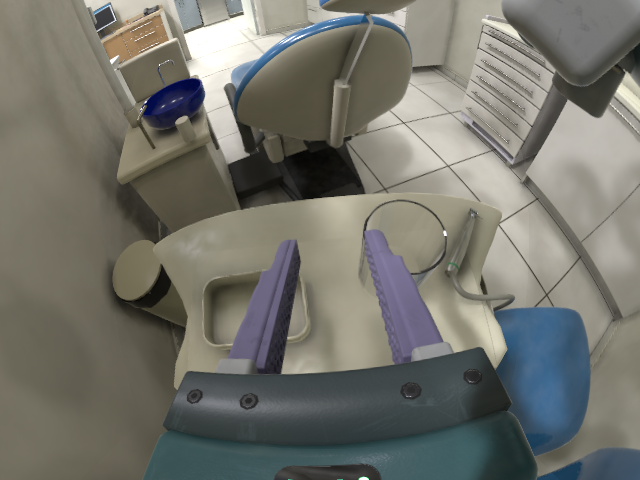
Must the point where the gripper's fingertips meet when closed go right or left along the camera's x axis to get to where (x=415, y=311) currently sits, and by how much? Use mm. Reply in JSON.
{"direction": "right", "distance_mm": 26}

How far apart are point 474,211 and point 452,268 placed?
115mm

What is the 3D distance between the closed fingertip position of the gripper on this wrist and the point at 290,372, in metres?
0.195

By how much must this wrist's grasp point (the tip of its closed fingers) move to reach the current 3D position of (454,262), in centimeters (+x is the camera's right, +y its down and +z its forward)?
(17.1, 2.6, 15.5)

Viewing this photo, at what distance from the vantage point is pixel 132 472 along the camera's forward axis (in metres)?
0.330

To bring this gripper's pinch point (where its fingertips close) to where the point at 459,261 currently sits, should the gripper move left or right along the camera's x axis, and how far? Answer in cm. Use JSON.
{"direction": "right", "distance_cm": 18.0}

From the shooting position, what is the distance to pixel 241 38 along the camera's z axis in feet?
9.744

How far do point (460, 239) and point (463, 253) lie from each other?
0.078ft

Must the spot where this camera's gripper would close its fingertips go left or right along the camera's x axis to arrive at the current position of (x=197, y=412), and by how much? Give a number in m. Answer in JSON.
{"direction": "left", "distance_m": 0.037}

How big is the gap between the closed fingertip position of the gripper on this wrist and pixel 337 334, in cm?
17.6

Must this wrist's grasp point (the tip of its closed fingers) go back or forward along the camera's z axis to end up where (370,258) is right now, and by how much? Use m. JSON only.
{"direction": "back", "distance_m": 0.025}

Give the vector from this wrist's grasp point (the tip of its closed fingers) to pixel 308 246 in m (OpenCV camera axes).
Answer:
(-0.023, 0.005, 0.201)

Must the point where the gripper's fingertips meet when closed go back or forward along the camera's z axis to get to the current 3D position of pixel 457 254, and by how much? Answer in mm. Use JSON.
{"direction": "forward", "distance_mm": 160}

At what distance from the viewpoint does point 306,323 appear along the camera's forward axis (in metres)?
0.285

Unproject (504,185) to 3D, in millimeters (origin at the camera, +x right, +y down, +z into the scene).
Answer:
(1097, -324, 1299)

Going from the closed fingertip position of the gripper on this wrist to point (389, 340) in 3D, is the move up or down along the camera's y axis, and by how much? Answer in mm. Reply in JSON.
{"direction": "down", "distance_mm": 34}

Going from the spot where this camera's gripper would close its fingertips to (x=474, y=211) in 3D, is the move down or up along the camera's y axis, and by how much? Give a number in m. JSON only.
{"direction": "up", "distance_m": 0.049}

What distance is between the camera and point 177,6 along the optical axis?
3.317 meters

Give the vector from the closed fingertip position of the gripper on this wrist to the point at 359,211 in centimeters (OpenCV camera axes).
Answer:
(5.2, -4.7, 22.6)
